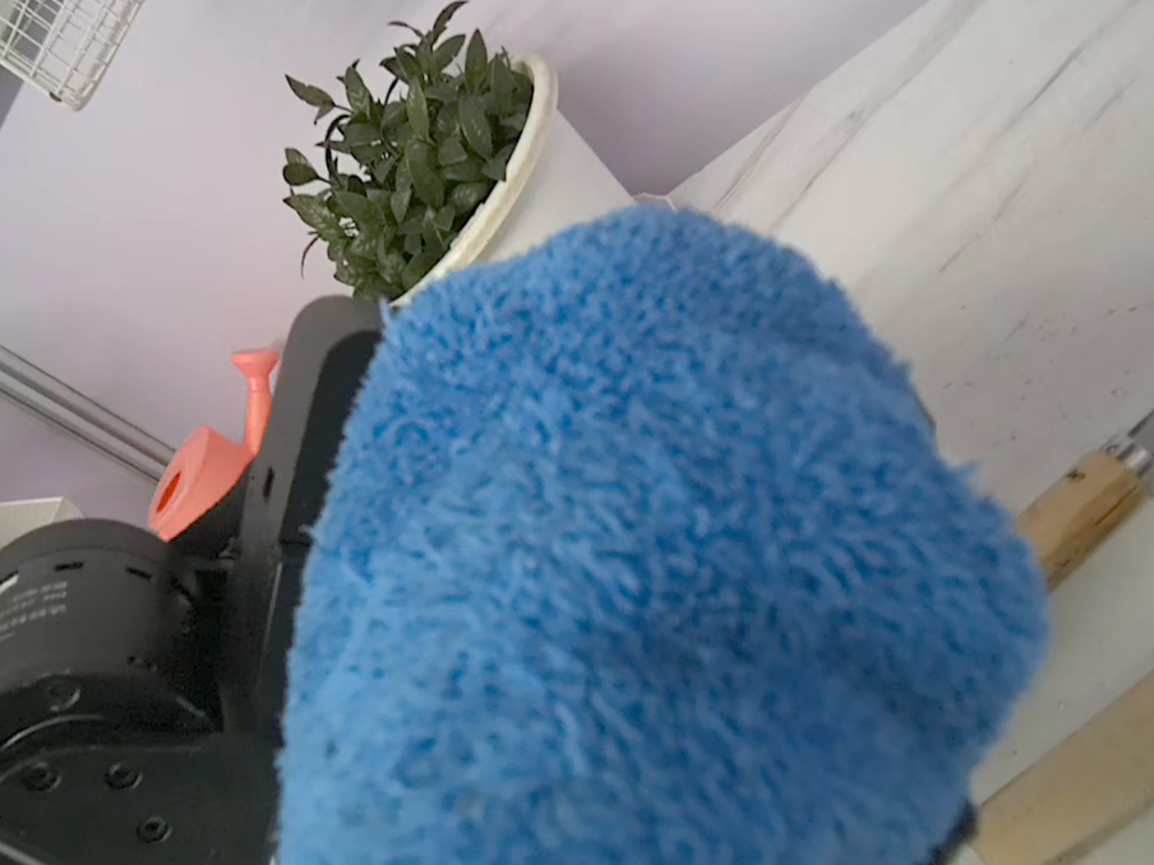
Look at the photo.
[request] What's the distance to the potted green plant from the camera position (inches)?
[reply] 16.9
